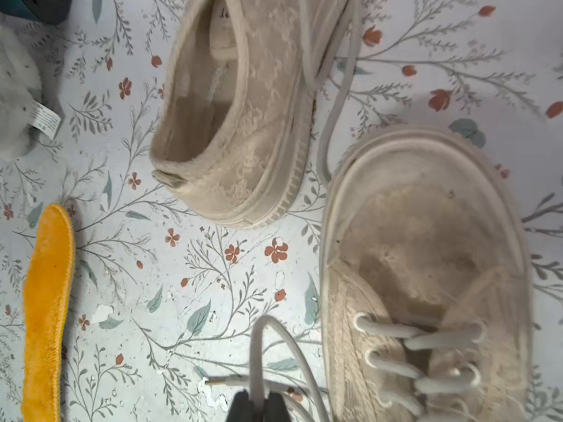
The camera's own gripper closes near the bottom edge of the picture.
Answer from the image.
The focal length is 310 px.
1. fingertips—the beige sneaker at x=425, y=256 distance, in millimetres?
Approximately 102mm
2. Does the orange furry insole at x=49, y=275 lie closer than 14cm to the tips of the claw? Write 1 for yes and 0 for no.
0
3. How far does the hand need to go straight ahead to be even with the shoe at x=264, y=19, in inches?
Approximately 4.3in
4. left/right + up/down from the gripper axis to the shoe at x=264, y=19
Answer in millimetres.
Right: 1mm, then up: 106mm
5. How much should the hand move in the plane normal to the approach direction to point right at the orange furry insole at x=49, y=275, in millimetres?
Left: 207mm, then down: 83mm
